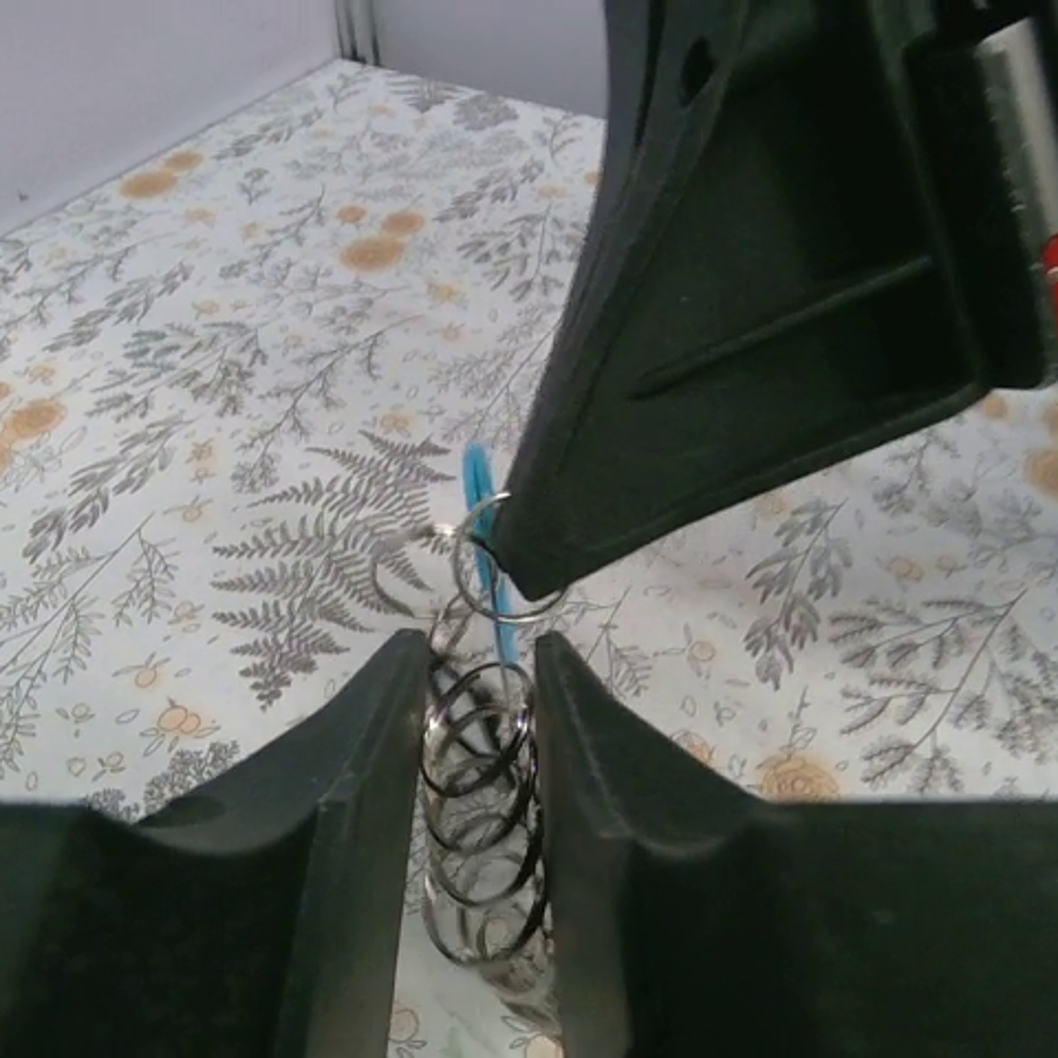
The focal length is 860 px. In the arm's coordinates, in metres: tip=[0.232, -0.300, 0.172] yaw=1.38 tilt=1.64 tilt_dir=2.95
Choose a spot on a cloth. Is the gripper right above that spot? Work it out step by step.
Cloth: at (98, 468)
Going straight down, the gripper lands at: (491, 954)
Error right in the image ≈ -0.194 m
Error up in the image ≈ 0.224 m
Image right, in the arm's axes = (cos(yaw), sin(yaw)) = (cos(1.38), sin(1.38)) = (0.190, 0.982)
Image up, in the arm's axes = (-sin(yaw), cos(yaw)) = (-0.982, 0.190)
Move = error right × image right + error up × image up = -0.194 × (0.190, 0.982) + 0.224 × (-0.982, 0.190) = (-0.257, -0.148) m
Target = tip + move = (0.232, -0.300) + (-0.257, -0.148) = (-0.025, -0.448) m
Length of the move = √((-0.257)² + (-0.148)²) = 0.297 m
Lined up (within 0.02 m)? 0.297 ≥ 0.02, so no
